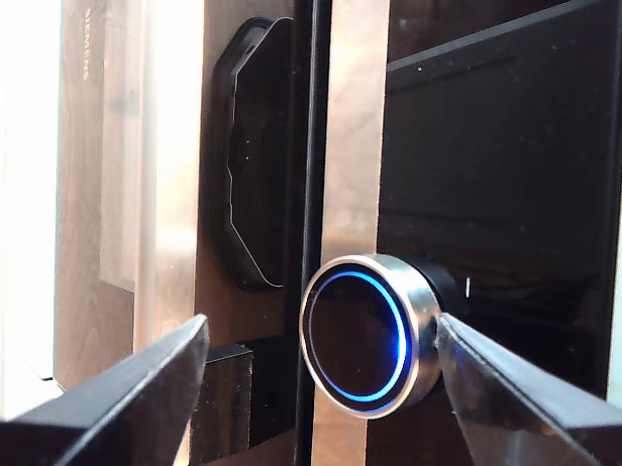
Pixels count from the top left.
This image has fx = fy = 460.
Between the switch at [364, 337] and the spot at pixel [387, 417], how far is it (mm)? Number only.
35

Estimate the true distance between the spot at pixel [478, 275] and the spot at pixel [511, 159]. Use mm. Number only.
36

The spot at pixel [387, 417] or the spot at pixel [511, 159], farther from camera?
spot at pixel [387, 417]

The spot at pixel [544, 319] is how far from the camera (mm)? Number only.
124

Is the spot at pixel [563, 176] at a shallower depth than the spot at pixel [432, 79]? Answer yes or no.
yes

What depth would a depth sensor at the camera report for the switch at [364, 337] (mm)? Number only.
151

